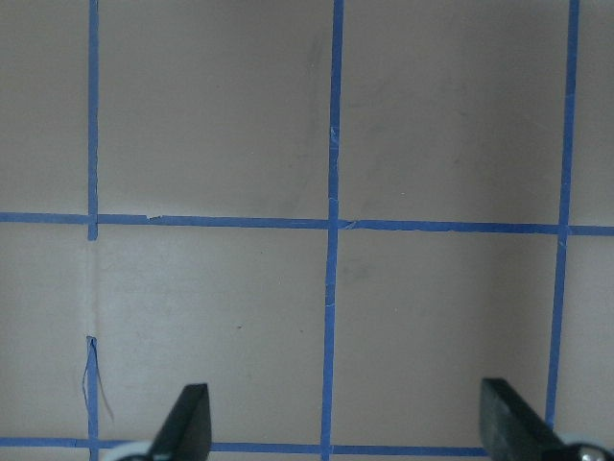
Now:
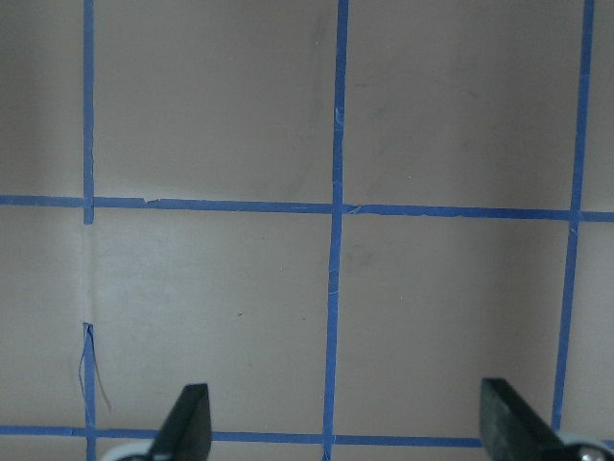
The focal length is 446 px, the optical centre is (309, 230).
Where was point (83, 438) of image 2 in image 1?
[86, 449]
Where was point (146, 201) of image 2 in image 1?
[148, 217]
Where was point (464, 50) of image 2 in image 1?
[454, 71]
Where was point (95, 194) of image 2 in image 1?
[99, 211]
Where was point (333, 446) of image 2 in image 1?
[331, 456]
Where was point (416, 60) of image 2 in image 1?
[408, 82]
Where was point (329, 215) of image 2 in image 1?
[325, 230]
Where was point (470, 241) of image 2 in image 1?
[462, 255]
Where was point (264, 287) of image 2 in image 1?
[263, 300]
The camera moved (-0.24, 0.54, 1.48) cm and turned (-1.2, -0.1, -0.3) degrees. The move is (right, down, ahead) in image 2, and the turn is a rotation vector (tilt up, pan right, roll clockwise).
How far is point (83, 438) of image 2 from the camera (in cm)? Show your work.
Match in image 1: (86, 449)
Lens distortion: small
With the camera's turn undone = (86, 449) rotated by (1.2, 0.1, 0.3) degrees = (88, 436)
Parallax in x = 88 - 83 = 5 px, too small to triangulate
Estimated depth ≈ 46.3 cm
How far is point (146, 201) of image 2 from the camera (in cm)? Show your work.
Match in image 1: (148, 217)
Lens distortion: small
With the camera's turn undone = (148, 217) rotated by (1.2, 0.1, 0.3) degrees = (149, 207)
Parallax in y = 207 - 201 = 6 px, too small to triangulate
Estimated depth ≈ 44.1 cm
